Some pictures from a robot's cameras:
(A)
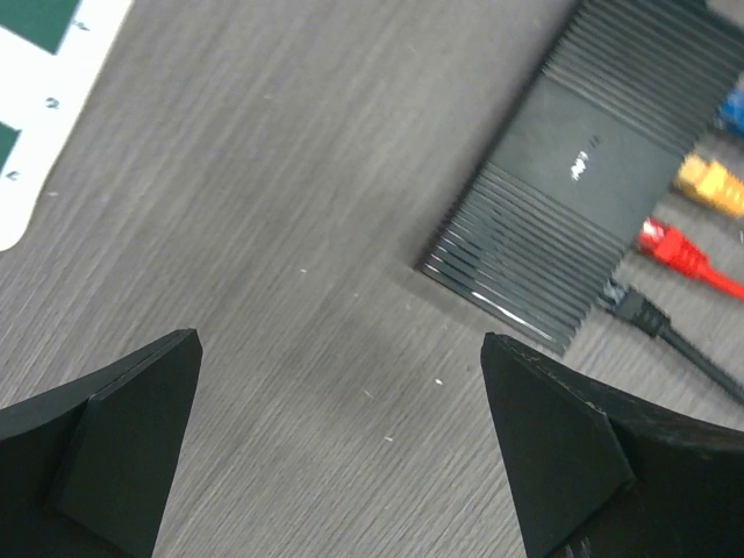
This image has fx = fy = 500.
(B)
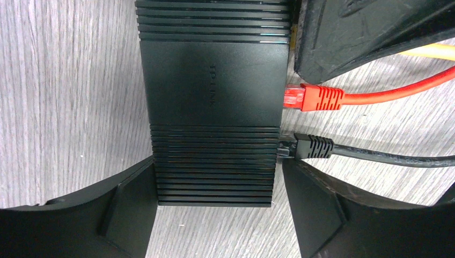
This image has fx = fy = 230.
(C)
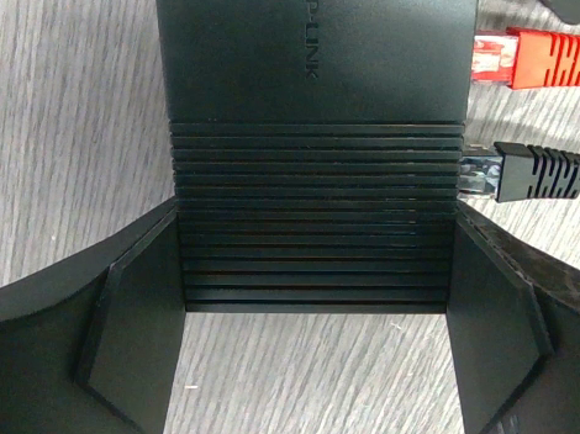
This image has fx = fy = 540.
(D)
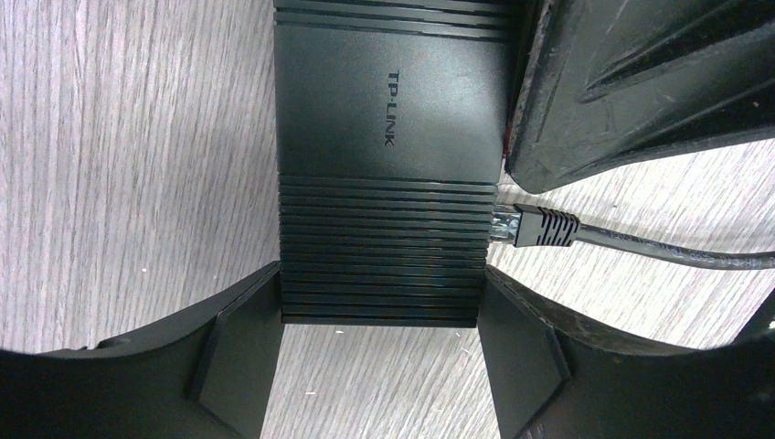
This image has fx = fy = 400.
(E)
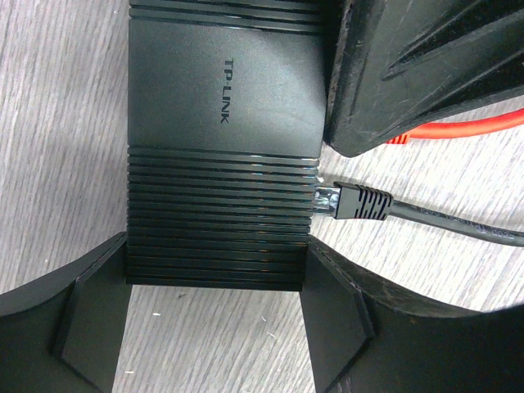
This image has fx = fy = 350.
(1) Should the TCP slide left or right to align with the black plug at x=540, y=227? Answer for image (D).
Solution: Right
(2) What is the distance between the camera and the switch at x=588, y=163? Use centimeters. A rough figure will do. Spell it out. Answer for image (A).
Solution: Nineteen centimetres
